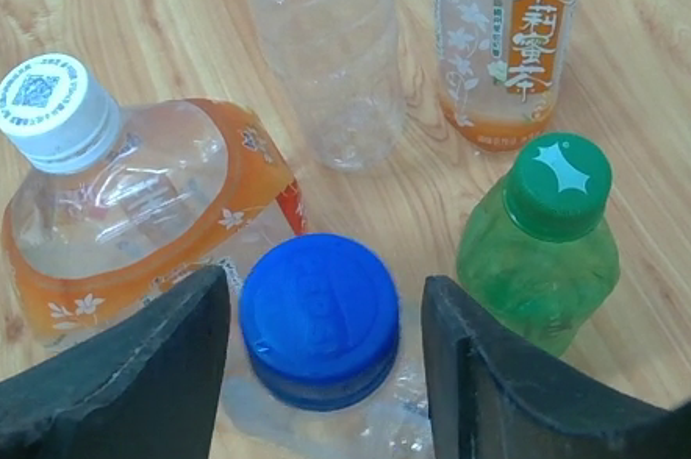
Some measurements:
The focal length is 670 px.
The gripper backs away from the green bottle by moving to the left.
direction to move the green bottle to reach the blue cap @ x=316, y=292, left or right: left
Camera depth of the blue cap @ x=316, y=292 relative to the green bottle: closer.
